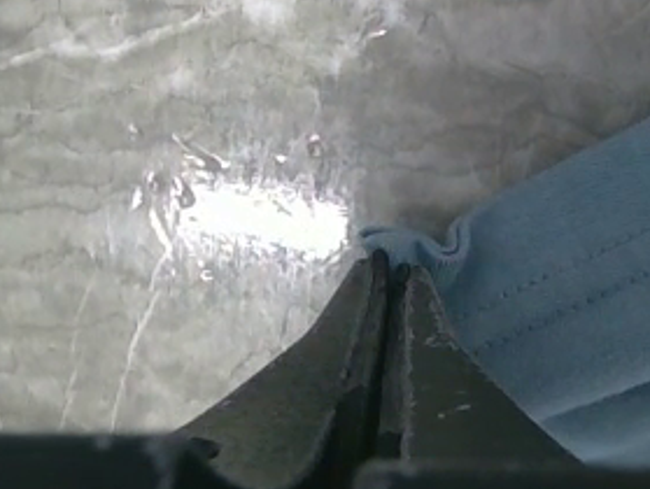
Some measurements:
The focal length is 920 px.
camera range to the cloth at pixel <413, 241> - 16 cm
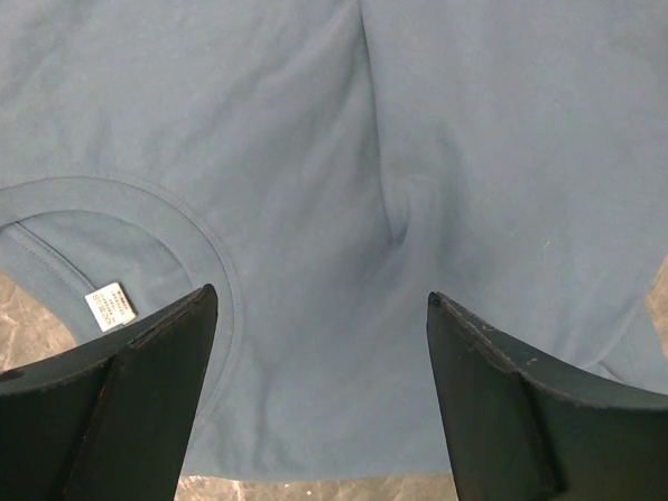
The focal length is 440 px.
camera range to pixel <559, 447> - 6 cm
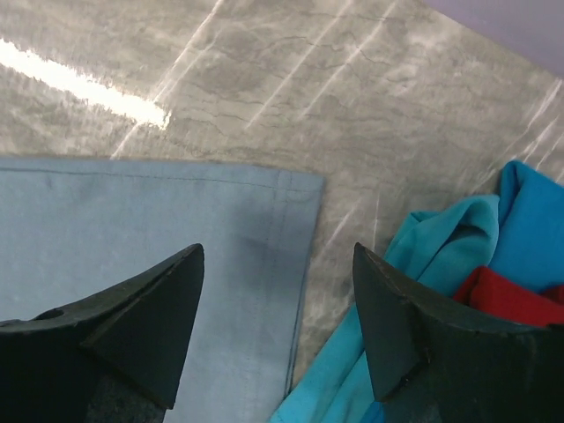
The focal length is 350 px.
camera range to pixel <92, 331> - 7 cm
